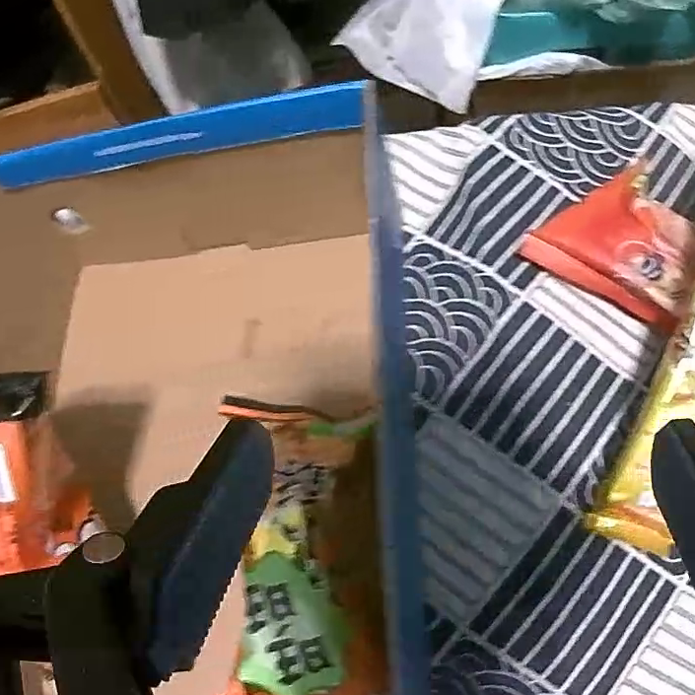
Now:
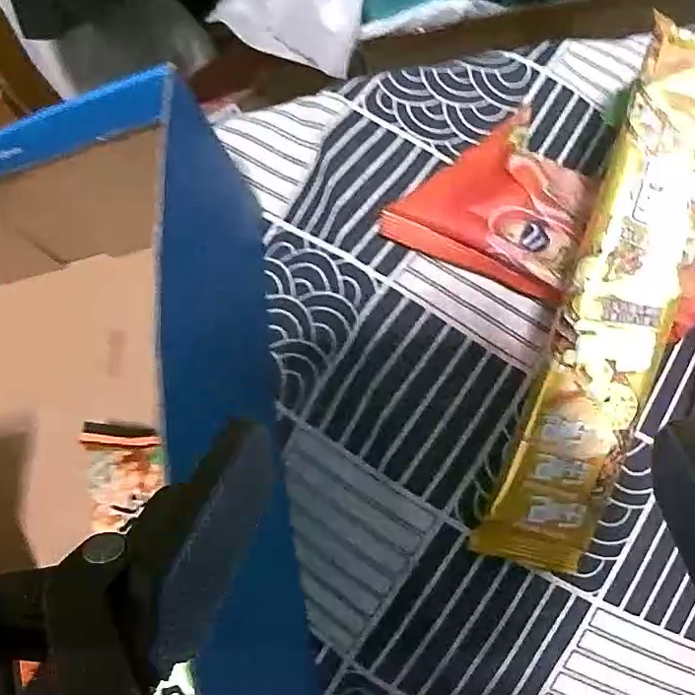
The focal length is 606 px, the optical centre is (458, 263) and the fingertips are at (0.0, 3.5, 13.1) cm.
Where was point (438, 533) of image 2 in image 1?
[556, 515]
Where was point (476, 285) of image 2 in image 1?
[596, 306]
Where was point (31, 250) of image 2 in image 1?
[169, 232]
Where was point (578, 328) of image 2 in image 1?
[693, 343]
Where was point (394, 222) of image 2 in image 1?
[533, 244]
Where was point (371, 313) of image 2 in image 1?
[508, 321]
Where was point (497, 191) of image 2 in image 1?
[621, 227]
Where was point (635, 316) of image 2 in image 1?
out of view
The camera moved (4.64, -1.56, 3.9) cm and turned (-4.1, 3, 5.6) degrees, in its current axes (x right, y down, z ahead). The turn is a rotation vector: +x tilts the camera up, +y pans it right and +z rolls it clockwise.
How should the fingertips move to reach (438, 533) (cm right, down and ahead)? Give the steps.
In image 1: (556, 515)
Lens distortion: too large to triangulate
Depth by eye ≈ 21.5 cm
Right of the camera ≈ -0.8 cm
Down from the camera ≈ 10.3 cm
From the fingertips = (right, down, depth) - fingertips = (-0.8, 10.3, 21.5) - (0.0, 3.5, 13.1) = (-0.8, 6.8, 8.4) cm
Would the fingertips close on that exact spot? no
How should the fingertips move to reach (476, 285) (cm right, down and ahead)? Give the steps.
In image 1: (596, 306)
Lens distortion: small
Corrected for the turn = (596, 306) rotated by (4.1, -3, -5.6) degrees = (564, 250)
Shift in x = 564 - 476 = 88 px
Pixels from centre = 564 - 458 = 106 px
Depth = (focal length * move right - pixels from centre * move ahead) / shift = (606 * 4.64 - 106 * 3.9) / 88 = (2811.84 - 413.4) / 88 = 2398.44 / 88 = 27.3 cm
Right of the camera = (x - centre x) * depth / focal length = (476 - 458) * 27.3 / 606 = 0.8 cm
Down from the camera = (y - centre y) * depth / focal length = (285 - 263) * 27.3 / 606 = 1.0 cm
From the fingertips = (right, down, depth) - fingertips = (0.8, 1.0, 27.3) - (0.0, 3.5, 13.1) = (0.8, -2.5, 14.2) cm
Would the fingertips close on that exact spot? no
